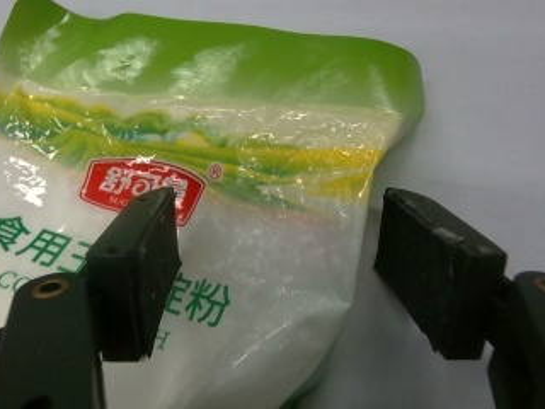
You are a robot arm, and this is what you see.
Would the bag seen at (264, 254) be farther from the viewpoint than the point at (246, 57)?
Answer:
No
Is the point at (183, 261) out past 4.1cm from the camera?
Answer:
Yes
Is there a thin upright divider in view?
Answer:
No
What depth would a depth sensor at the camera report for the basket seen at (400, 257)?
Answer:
I can't tell, because I don't see any basket.
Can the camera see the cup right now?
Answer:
No
